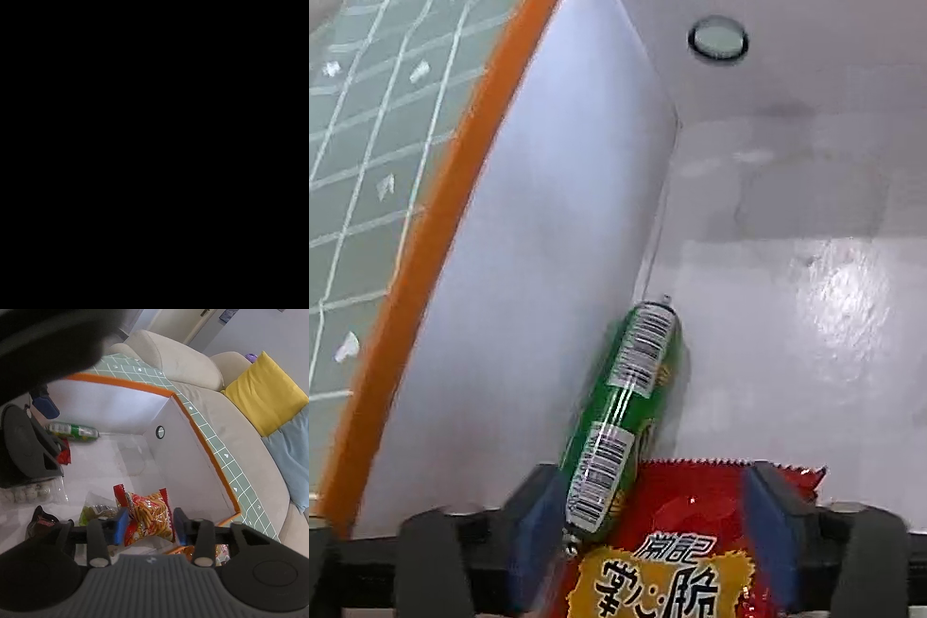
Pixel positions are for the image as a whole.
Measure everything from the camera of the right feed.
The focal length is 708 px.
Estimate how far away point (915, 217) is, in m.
0.244
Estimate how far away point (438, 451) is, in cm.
16.2
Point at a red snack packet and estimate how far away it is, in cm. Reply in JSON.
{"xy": [669, 589], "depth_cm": 17.6}
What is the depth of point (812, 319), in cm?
24.1
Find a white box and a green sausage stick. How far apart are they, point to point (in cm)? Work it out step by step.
White box: pixel (461, 211), depth ≈ 17.0 cm
Green sausage stick: pixel (626, 409), depth ≈ 21.7 cm
Offset across the image ≈ 6.8 cm
Depth offset = 21.7 - 17.0 = 4.7 cm
Distance = √(offset across the image² + depth offset²) = √(6.8² + 4.7²) = 8.3 cm
